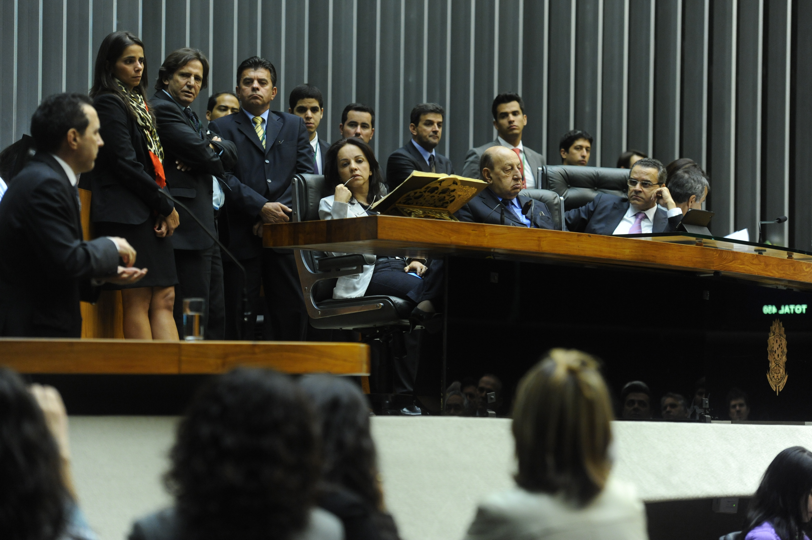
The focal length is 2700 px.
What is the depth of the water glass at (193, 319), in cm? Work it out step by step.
Edge pixels: (193, 297), (193, 340)
Real span ≈ 13.9 cm
Span in the image = 340 - 297 = 43 px
Distance = focal length × real span / span in the image = 2700 × 13.9 / 43 = 872.8 cm
